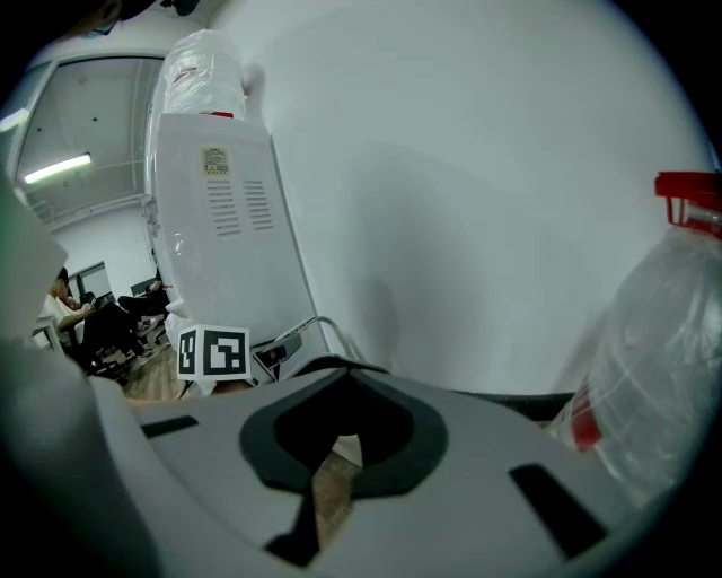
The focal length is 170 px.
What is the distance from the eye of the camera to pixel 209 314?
0.820 feet

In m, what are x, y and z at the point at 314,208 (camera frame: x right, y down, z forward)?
(-0.088, -0.176, 0.344)

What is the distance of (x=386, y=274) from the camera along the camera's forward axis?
1.043 ft

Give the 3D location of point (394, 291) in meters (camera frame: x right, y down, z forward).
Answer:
(0.076, 0.005, 0.323)

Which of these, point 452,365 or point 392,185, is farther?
point 452,365

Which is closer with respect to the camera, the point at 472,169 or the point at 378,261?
the point at 472,169

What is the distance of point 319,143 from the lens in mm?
279

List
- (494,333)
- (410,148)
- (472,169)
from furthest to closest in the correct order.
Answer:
1. (494,333)
2. (410,148)
3. (472,169)

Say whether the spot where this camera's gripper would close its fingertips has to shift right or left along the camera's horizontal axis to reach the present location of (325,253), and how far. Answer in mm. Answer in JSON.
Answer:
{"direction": "left", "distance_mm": 59}

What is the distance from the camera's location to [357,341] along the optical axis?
1.399ft

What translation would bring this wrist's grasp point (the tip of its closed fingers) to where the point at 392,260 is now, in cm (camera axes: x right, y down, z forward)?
(7.4, -10.6, 19.5)

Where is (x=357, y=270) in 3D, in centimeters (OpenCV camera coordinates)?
(0.4, -3.9, 34.8)

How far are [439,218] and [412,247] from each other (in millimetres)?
65

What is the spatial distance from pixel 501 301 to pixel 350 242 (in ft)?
0.956

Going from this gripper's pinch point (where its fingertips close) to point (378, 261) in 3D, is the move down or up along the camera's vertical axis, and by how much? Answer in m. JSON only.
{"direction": "up", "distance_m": 0.106}

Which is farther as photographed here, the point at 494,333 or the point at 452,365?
the point at 452,365

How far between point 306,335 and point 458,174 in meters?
0.468

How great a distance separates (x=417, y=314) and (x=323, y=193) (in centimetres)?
30.7

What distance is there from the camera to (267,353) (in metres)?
0.226

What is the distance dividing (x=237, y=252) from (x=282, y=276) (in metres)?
0.115

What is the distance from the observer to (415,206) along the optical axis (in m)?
0.247

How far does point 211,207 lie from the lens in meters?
0.243

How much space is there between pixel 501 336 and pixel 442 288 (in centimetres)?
14.3

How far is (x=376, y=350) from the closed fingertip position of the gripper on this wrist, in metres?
0.318

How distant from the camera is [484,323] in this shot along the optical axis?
0.830ft

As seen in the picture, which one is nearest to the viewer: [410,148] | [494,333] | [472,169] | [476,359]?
[472,169]

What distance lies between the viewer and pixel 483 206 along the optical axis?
19.7cm
